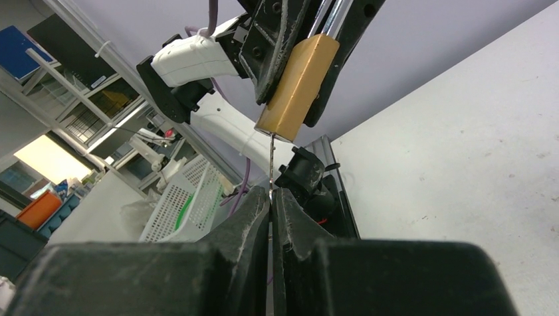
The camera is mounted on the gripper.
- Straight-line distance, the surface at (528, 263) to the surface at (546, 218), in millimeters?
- Around 65 mm
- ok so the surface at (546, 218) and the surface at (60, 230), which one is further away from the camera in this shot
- The surface at (60, 230)
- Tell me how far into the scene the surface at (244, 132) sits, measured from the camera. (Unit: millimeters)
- Around 511 mm
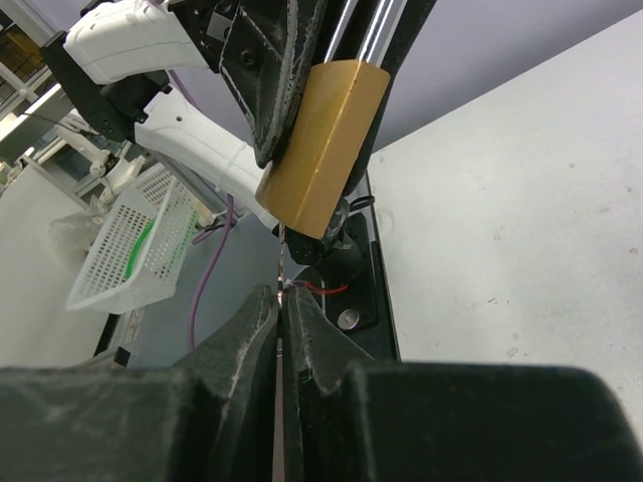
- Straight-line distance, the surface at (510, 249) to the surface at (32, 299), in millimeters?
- Around 2515 mm
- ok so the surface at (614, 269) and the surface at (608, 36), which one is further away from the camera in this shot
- The surface at (608, 36)
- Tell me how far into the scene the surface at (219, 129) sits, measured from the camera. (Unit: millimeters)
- Around 485 mm
